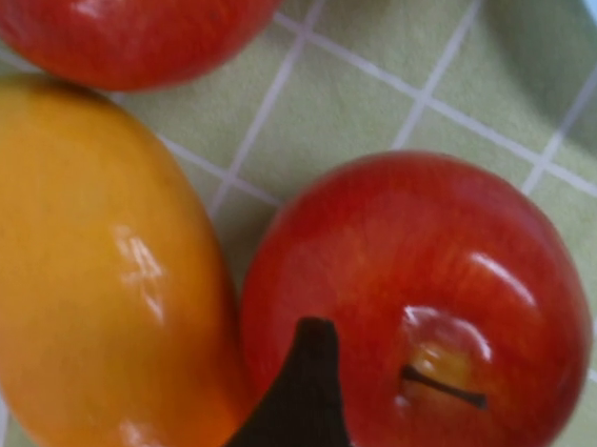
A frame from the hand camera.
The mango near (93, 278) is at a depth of 14.2 cm.
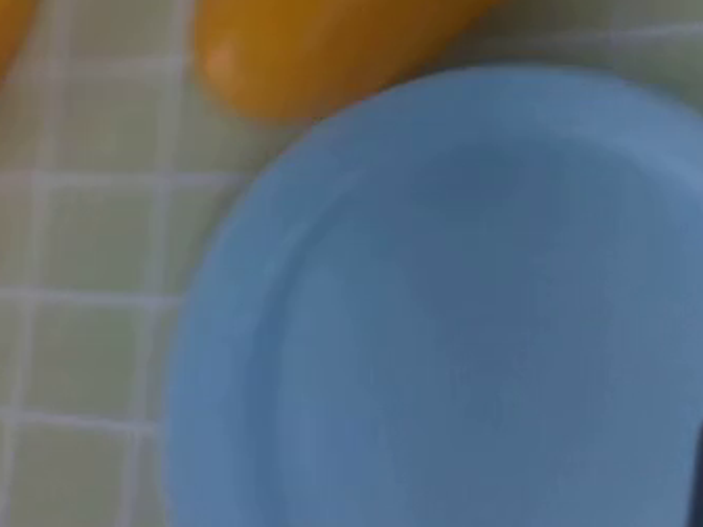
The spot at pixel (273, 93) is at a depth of 34.7 cm.
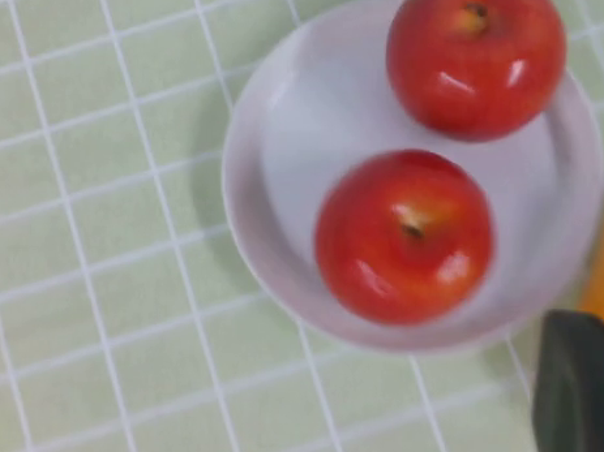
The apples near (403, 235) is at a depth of 33.0 cm.
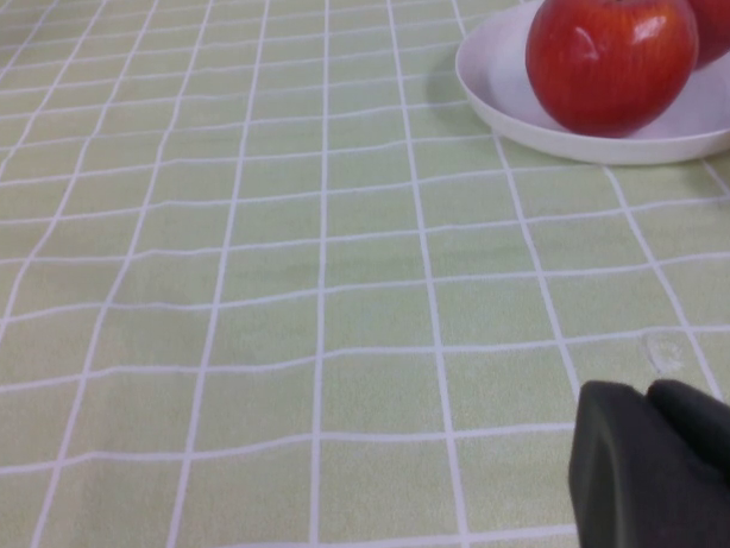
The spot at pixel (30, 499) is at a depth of 24.8 cm.
